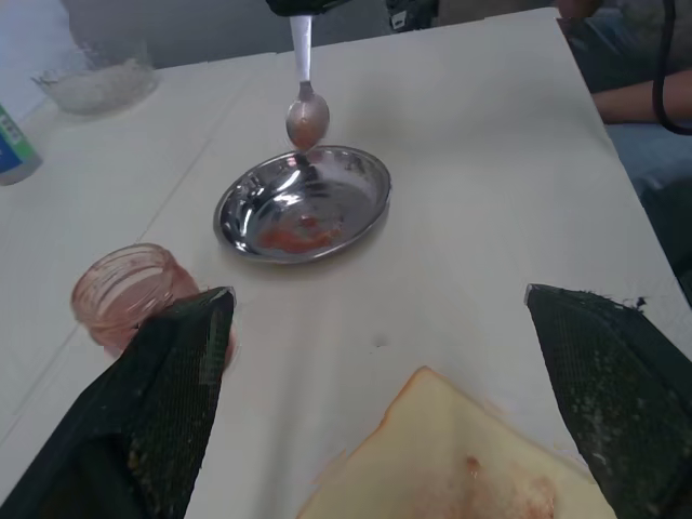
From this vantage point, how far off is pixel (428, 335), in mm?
253 millimetres
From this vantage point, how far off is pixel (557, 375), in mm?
87 millimetres
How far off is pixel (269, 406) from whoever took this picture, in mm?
242 millimetres
